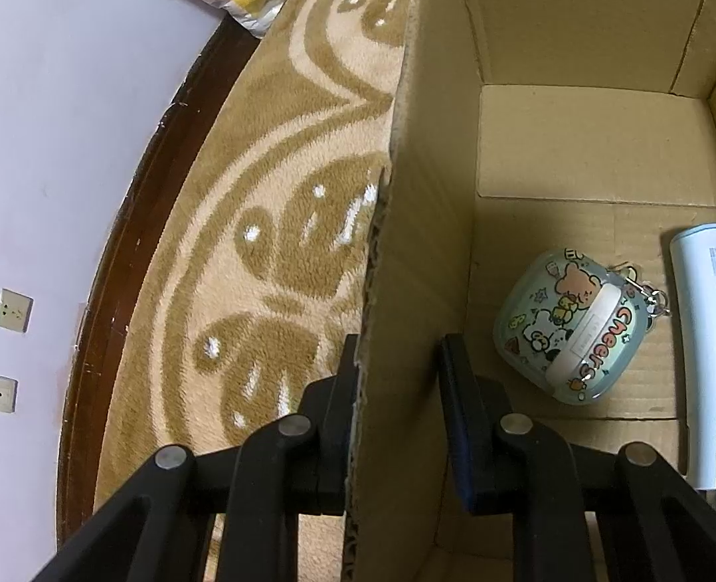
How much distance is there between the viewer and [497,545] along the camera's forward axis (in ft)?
0.477

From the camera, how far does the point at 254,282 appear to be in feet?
0.800

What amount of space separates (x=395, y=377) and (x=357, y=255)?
0.436ft

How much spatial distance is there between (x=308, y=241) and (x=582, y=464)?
193mm

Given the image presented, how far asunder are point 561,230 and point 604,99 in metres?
0.080

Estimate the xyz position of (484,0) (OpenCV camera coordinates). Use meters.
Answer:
(0.050, -0.120, 0.134)

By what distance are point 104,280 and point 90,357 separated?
0.206m

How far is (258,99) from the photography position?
0.292 m

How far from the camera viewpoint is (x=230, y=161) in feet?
0.927

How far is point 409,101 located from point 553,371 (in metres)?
0.103

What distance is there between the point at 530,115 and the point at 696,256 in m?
0.109

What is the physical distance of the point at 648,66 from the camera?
0.139 metres

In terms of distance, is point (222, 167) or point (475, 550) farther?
point (222, 167)

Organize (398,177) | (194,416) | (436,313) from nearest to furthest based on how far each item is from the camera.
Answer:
(398,177) → (436,313) → (194,416)

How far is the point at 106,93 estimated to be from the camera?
767 millimetres

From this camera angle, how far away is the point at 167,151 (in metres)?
0.966

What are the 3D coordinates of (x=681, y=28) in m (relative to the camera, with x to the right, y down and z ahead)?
(0.139, -0.111, 0.108)

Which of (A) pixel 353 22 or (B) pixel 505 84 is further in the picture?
(A) pixel 353 22

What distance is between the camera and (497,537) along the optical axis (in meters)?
0.146

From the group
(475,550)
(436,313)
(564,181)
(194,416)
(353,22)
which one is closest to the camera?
(436,313)

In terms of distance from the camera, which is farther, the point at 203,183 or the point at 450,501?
the point at 203,183

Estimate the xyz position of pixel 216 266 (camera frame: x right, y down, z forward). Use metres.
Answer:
(-0.094, -0.015, 0.260)

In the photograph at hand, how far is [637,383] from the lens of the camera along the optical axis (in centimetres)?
14.0
